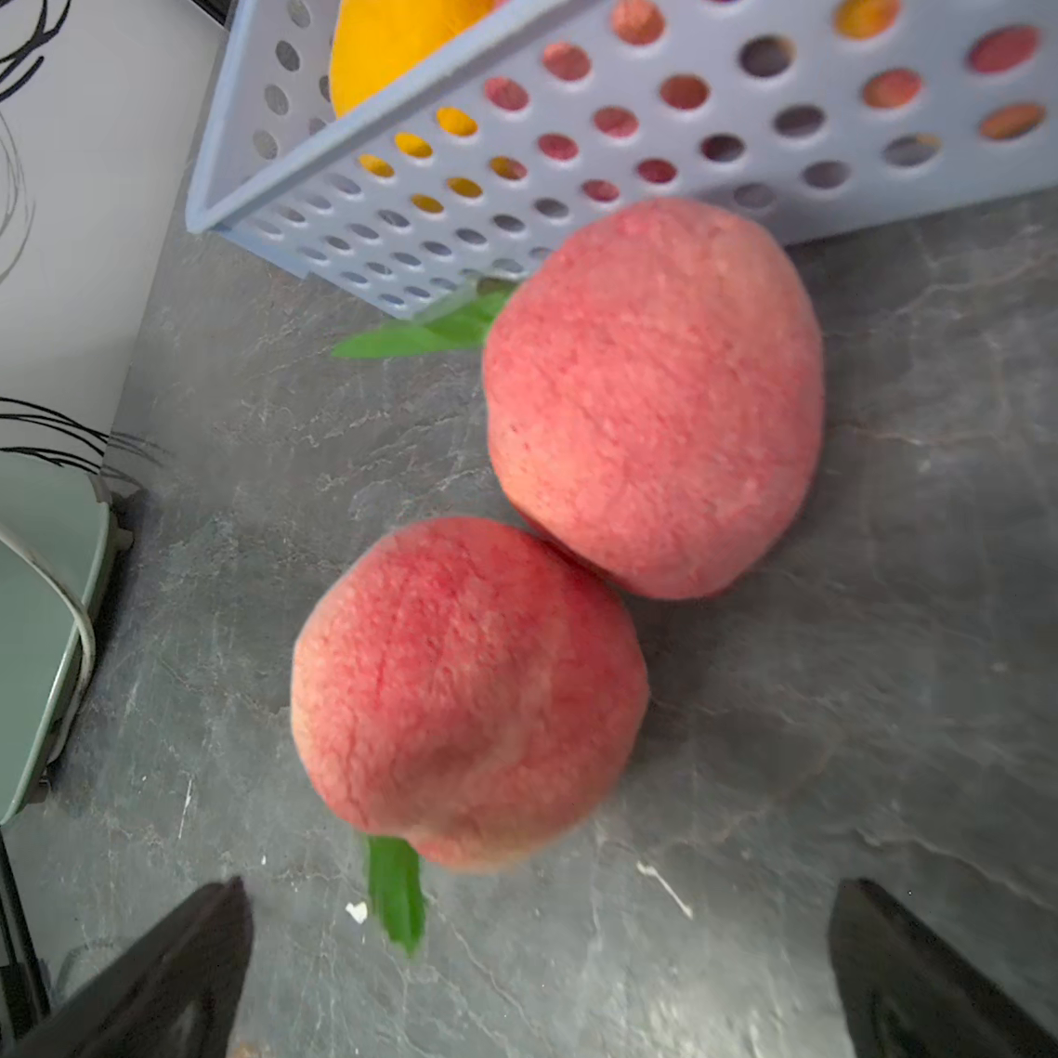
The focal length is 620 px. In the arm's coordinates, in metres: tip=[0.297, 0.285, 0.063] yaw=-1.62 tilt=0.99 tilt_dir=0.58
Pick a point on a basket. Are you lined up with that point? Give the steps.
Basket: at (922, 163)
Where the gripper would land, going straight down: (712, 865)
Offset right in the image ~ 0.060 m
Offset up in the image ~ 0.119 m
Image right, in the arm's axes = (cos(yaw), sin(yaw)) = (cos(-1.62), sin(-1.62)) = (-0.049, -0.999)
Image up, in the arm's axes = (-sin(yaw), cos(yaw)) = (0.999, -0.049)
Move = offset right * image right + offset up * image up = 0.060 * (-0.049, -0.999) + 0.119 * (0.999, -0.049) = (0.116, -0.066) m
New position = tip + move = (0.297, 0.285) + (0.116, -0.066) = (0.413, 0.219) m
Length of the move = sqrt(0.116**2 + (-0.066)**2) = 0.133 m
Lined up (within 0.02 m)? 0.133 >= 0.02, so no
